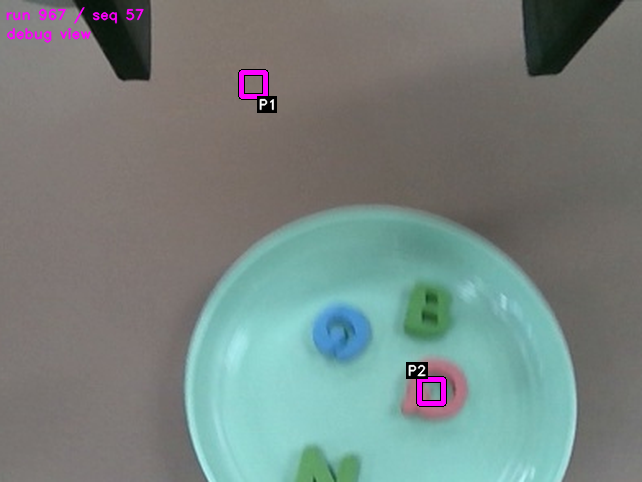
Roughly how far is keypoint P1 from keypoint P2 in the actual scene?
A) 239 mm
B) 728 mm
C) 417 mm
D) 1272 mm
A) 239 mm
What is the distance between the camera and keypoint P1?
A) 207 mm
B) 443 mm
B) 443 mm
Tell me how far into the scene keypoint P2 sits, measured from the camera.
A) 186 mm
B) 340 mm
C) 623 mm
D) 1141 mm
B) 340 mm
